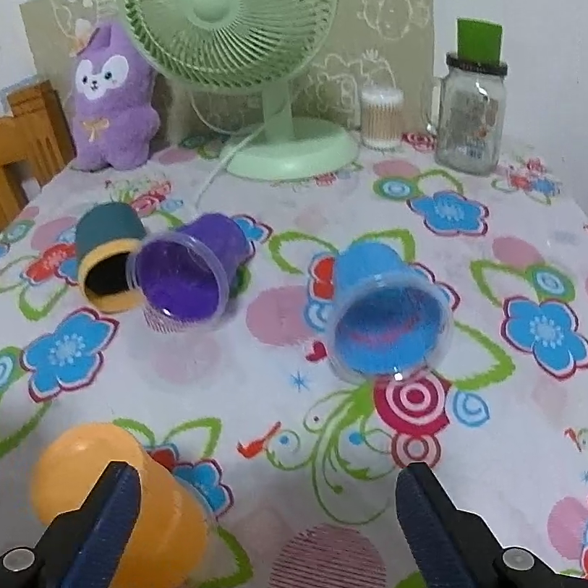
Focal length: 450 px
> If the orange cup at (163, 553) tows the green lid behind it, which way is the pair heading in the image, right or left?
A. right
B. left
B.
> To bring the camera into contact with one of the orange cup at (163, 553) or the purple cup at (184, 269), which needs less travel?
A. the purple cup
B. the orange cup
B.
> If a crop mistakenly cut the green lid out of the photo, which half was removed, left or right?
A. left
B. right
B.
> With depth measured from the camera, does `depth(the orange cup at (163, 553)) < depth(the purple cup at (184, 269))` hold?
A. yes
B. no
A.
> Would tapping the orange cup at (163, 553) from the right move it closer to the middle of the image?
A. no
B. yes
A.
